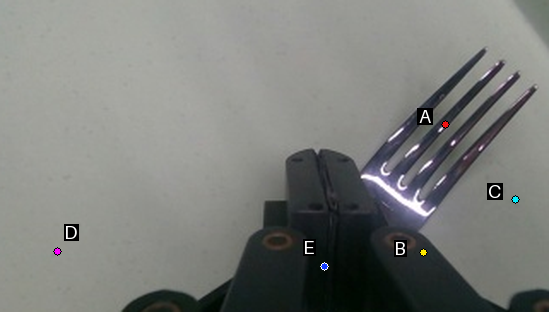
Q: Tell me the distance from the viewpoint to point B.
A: 2.6 inches or so.
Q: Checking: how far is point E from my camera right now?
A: That's 3.0 inches.
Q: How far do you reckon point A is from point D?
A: approx 5.0 inches
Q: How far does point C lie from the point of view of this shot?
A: Somewhere near 4.5 inches.
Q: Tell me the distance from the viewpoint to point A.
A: Approximately 4.6 inches.
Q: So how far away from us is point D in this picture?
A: That's 4.4 inches.
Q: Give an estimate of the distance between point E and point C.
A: Best guess: 3.0 inches.
